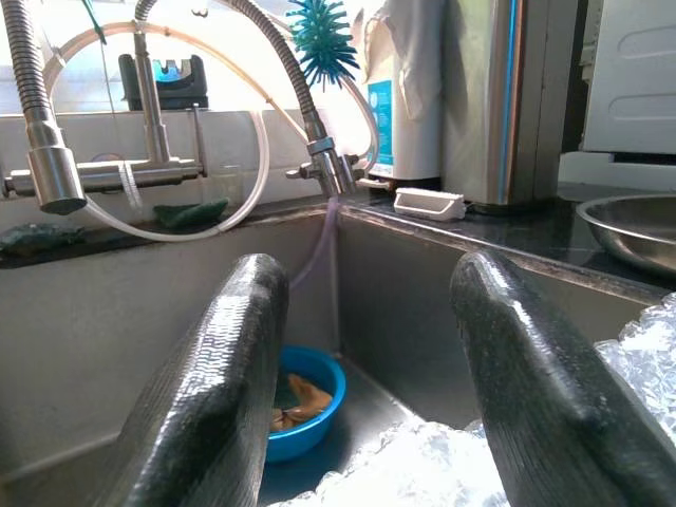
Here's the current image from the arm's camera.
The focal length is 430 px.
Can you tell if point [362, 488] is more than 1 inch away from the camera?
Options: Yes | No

Yes

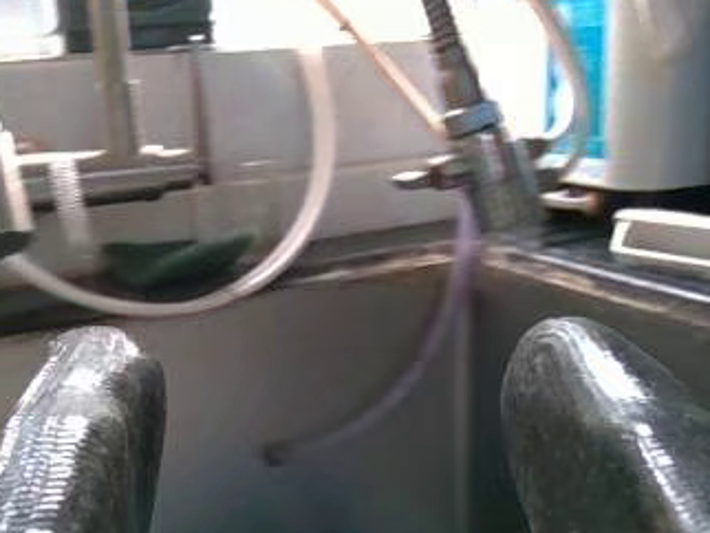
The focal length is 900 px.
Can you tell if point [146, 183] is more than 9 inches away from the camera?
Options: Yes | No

Yes

